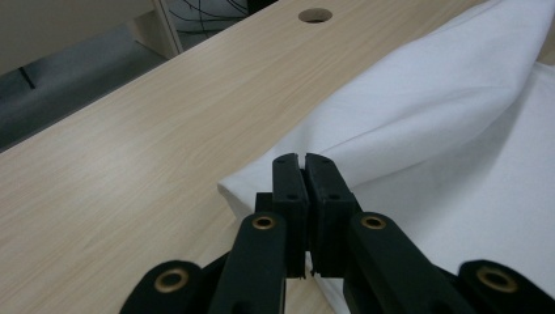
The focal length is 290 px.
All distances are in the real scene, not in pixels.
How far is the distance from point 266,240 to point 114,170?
23.7 centimetres

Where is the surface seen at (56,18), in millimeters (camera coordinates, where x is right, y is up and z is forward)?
(-925, 581, 1183)

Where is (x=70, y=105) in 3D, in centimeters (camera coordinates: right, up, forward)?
(-112.1, 28.1, 152.3)

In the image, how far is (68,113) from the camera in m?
1.473

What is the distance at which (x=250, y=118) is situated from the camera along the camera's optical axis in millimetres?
282

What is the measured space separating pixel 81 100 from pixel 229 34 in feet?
5.026

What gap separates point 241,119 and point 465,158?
196mm

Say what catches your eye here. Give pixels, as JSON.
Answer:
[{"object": "cloth", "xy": [424, 131]}]

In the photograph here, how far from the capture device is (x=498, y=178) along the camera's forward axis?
20.9cm

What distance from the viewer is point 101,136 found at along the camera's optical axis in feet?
0.934

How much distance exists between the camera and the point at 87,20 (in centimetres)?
126.0

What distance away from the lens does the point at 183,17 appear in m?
2.010

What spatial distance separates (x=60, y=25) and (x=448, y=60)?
1528 mm

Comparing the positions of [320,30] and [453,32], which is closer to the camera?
[453,32]

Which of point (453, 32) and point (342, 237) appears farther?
point (453, 32)

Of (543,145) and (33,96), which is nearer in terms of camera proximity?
(543,145)

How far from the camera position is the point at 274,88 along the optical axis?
31.1 centimetres

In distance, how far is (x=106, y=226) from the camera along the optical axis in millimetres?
216
